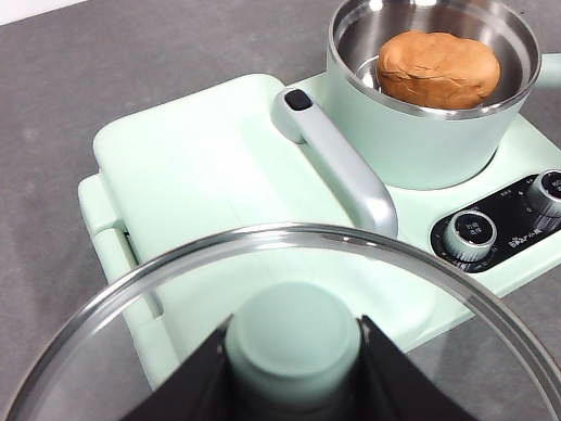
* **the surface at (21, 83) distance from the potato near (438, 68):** 0.446 m.
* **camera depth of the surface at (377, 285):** 0.192 m.
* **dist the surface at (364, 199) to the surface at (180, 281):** 0.159 m.
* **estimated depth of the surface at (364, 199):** 0.309 m.
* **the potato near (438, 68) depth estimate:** 0.366 m.
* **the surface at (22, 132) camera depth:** 0.512 m.
